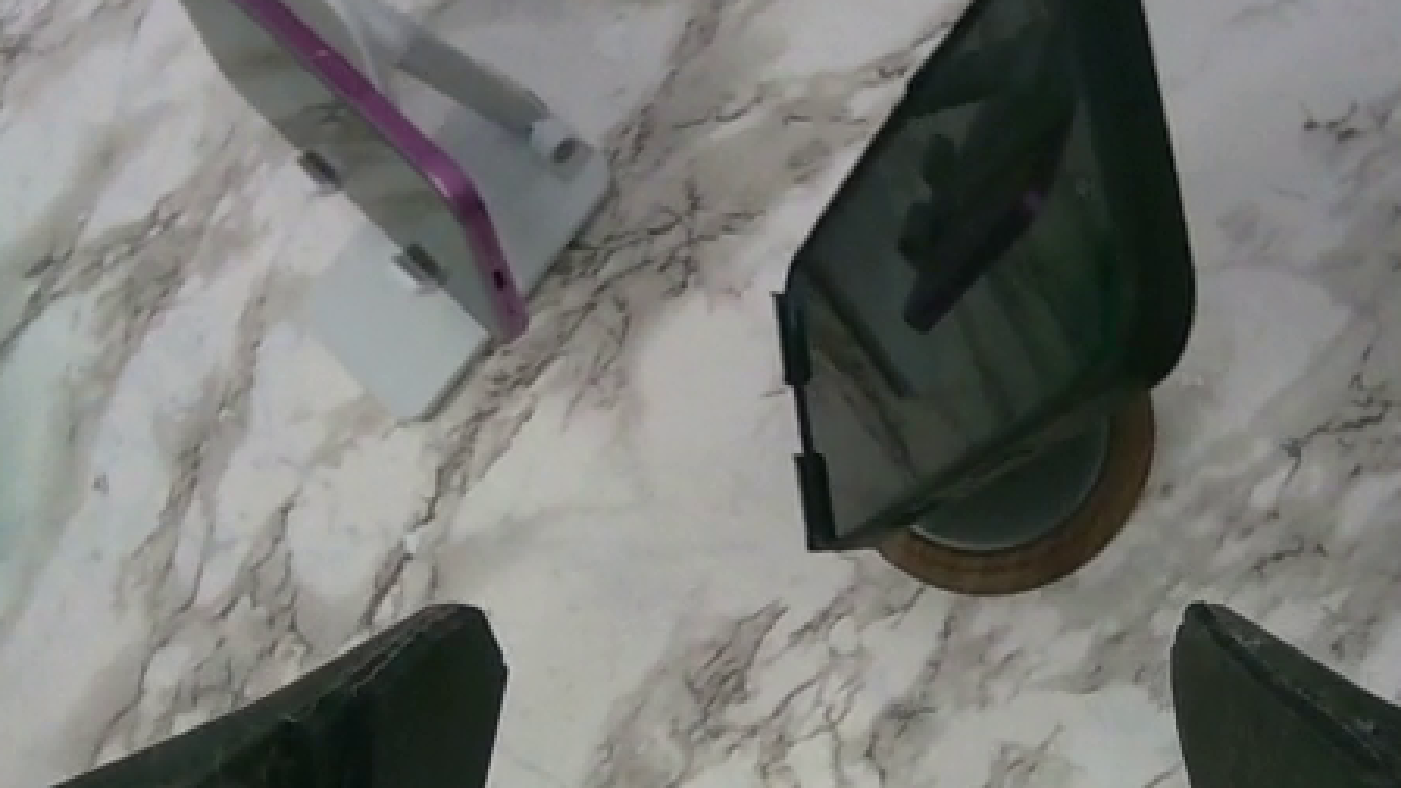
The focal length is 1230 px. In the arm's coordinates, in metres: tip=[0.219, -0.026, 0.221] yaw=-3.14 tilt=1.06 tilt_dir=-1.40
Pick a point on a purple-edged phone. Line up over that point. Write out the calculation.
Purple-edged phone: at (292, 79)
Going straight down, the gripper lands at: (1069, 668)
Error right in the image: about -0.186 m
Error up in the image: about 0.156 m
Image right, in the arm's axes = (cos(yaw), sin(yaw)) = (cos(-3.14), sin(-3.14)) = (-1.000, -0.002)
Image up, in the arm's axes = (-sin(yaw), cos(yaw)) = (0.002, -1.000)
Move = error right * image right + error up * image up = -0.186 * (-1.000, -0.002) + 0.156 * (0.002, -1.000) = (0.186, -0.156) m
Target = tip + move = (0.219, -0.026) + (0.186, -0.156) = (0.405, -0.182) m
Length of the move = sqrt(0.186^2 + (-0.156)^2) = 0.243 m
Lined up to begin with (within 0.02 m)? 0.243 >= 0.02, so no
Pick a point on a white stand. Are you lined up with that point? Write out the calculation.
White stand: at (398, 329)
Going straight down, the gripper lands at: (1069, 668)
Error right in the image: about -0.216 m
Error up in the image: about 0.114 m
Image right, in the arm's axes = (cos(yaw), sin(yaw)) = (cos(-3.14), sin(-3.14)) = (-1.000, -0.002)
Image up, in the arm's axes = (-sin(yaw), cos(yaw)) = (0.002, -1.000)
Move = error right * image right + error up * image up = -0.216 * (-1.000, -0.002) + 0.114 * (0.002, -1.000) = (0.216, -0.114) m
Target = tip + move = (0.219, -0.026) + (0.216, -0.114) = (0.435, -0.140) m
Length of the move = sqrt(0.216^2 + (-0.114)^2) = 0.244 m
Lined up (within 0.02 m)? 0.244 >= 0.02, so no
